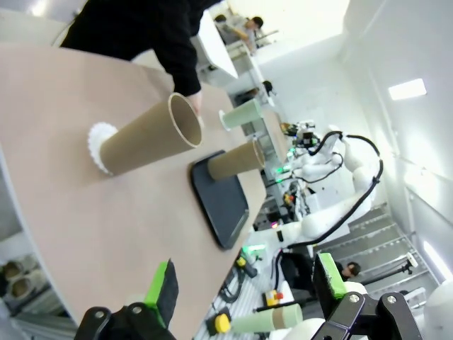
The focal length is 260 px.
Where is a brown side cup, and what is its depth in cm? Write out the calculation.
Position in the image: (149, 145)
Endpoints: (140, 114), (156, 161)
Apparent size = √((156 − 140)² + (161 − 114)²) = 50 px
Real size ≈ 7.4 cm
Depth = focal length × real size / apparent size = 260 × 7.4 / 50 = 38.5 cm
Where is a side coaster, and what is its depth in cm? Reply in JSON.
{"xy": [99, 141], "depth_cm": 40.2}
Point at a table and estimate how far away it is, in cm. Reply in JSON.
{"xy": [71, 212], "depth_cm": 31.0}
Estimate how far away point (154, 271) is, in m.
0.422
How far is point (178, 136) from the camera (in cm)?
33.7
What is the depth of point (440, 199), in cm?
268.0
